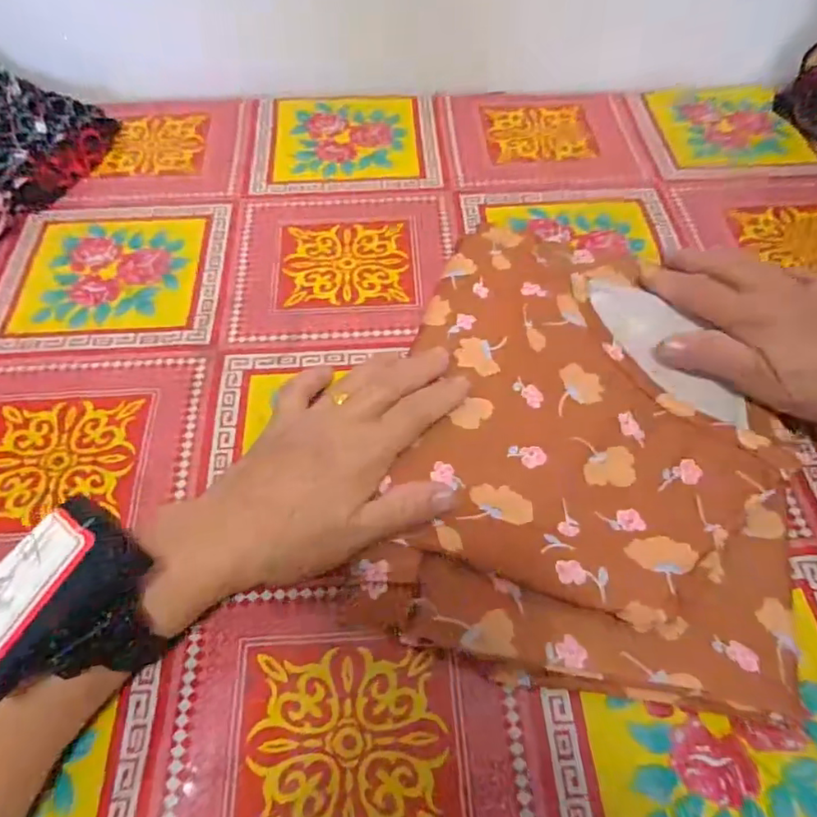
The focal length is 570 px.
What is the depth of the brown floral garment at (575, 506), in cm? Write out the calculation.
Endpoints: (550, 244), (550, 685)
True size ≈ 24.1 cm
Size in pixels = 685 − 244 = 441 px
Distance = focal length × true size / size in pixels = 570 × 24.1 / 441 = 31.1 cm
